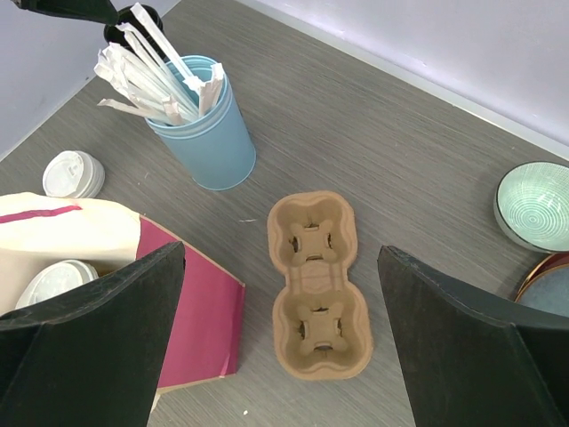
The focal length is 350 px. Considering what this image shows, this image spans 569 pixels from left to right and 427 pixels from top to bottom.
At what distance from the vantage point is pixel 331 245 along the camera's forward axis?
1.469 ft

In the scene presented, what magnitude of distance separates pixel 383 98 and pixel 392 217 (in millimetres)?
201

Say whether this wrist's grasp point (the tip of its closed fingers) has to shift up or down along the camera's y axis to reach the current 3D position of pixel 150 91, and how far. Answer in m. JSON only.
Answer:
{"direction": "up", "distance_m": 0.153}

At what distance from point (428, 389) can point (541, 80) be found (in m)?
0.509

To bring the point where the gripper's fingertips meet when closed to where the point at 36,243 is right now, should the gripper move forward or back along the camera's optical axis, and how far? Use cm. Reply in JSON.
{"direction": "forward", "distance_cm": 14.7}

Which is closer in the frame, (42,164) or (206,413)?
(206,413)

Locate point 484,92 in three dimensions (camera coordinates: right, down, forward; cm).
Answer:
(30.0, -18.1, 51.9)

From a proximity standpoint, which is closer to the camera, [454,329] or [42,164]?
[454,329]

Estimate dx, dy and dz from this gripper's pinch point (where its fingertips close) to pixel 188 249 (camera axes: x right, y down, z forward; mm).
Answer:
(-75, 11, 131)

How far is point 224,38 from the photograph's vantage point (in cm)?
63.7

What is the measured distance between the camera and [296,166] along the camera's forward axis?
1.696 ft

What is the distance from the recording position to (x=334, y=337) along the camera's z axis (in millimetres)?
406

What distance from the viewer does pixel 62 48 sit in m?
0.636

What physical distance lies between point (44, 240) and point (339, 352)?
1.028 feet

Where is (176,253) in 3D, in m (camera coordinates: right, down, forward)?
(-0.044, 0.017, 0.141)

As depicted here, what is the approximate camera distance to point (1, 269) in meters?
0.333

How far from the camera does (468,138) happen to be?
50.0cm

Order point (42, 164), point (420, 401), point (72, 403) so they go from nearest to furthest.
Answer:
point (72, 403) → point (420, 401) → point (42, 164)

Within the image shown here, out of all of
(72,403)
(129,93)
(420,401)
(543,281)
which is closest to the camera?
(72,403)

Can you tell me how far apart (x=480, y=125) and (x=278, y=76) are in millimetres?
325

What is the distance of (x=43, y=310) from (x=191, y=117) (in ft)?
1.217

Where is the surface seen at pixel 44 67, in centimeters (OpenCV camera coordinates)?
(-44.1, -26.7, 63.1)

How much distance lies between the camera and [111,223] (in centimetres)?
23.0

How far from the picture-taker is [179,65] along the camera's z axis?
0.412m

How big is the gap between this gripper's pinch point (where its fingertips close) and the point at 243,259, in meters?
0.332

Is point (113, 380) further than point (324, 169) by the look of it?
No

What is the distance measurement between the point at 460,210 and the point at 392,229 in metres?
0.094
